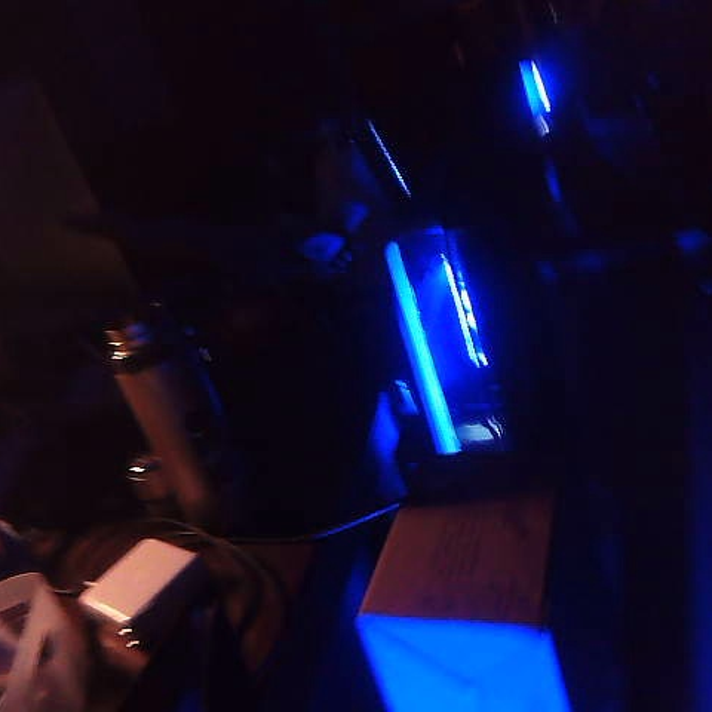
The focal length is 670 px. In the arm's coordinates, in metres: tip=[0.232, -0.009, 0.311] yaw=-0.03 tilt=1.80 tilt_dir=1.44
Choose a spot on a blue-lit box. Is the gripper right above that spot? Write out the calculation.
Blue-lit box: pixel (456, 637)
Spot straight below the gripper: below the image
Offset right in the image ≈ 0.031 m
Offset up in the image ≈ 0.255 m
Image right, in the arm's axes = (cos(yaw), sin(yaw)) = (cos(-0.03), sin(-0.03)) = (1.000, -0.030)
Image up, in the arm's axes = (-sin(yaw), cos(yaw)) = (0.030, 1.000)
Move = offset right × image right + offset up × image up = 0.031 × (1.000, -0.030) + 0.255 × (0.030, 1.000) = (0.039, 0.254) m
Target = tip + move = (0.232, -0.009) + (0.039, 0.254) = (0.271, 0.245) m
Length of the move = √(0.039² + 0.254²) = 0.257 m
Lined up (within 0.02 m)? 0.257 ≥ 0.02, so no
